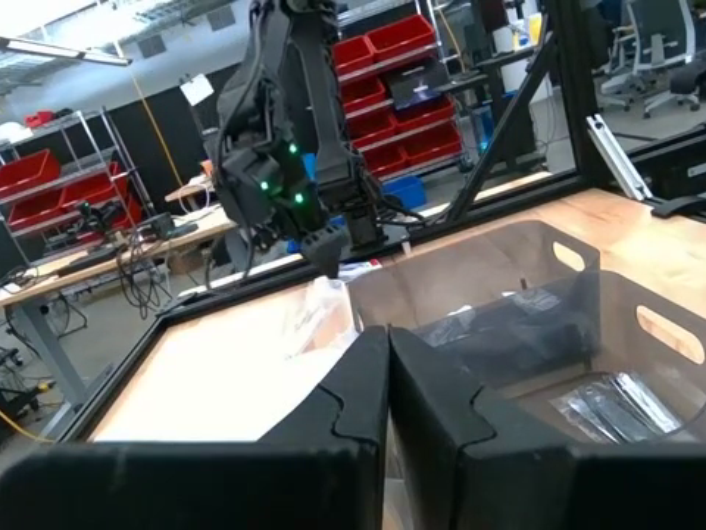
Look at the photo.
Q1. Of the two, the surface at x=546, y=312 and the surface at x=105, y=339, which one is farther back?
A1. the surface at x=105, y=339

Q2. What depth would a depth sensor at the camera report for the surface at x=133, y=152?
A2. approximately 4.38 m

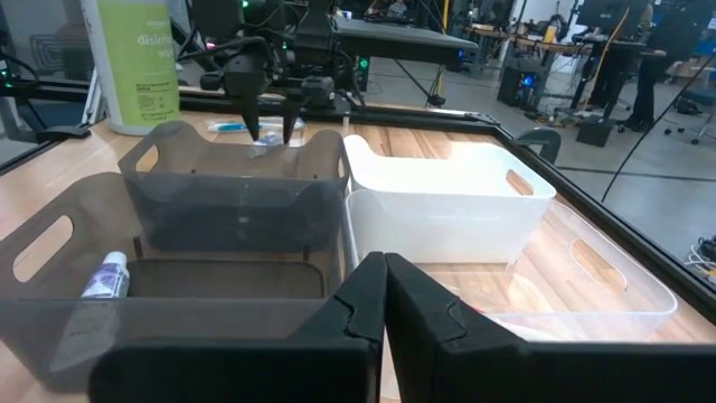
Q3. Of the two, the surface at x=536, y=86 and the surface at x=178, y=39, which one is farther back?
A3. the surface at x=536, y=86

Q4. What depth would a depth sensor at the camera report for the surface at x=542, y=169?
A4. approximately 0.60 m

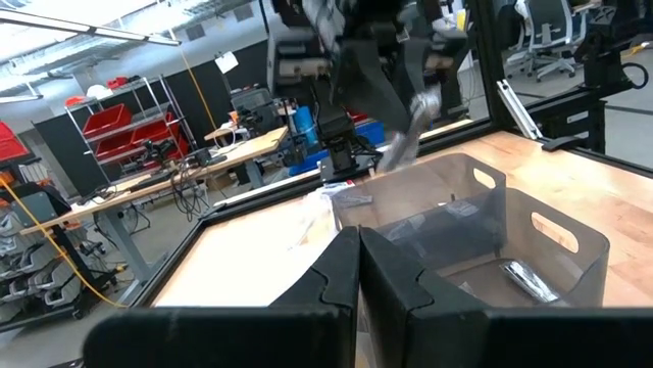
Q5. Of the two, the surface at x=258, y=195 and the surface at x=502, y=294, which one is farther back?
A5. the surface at x=258, y=195

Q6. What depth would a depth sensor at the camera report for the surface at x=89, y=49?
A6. approximately 4.16 m

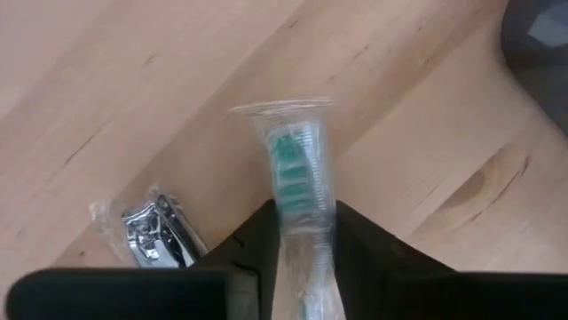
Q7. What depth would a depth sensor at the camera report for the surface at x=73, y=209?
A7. approximately 0.11 m

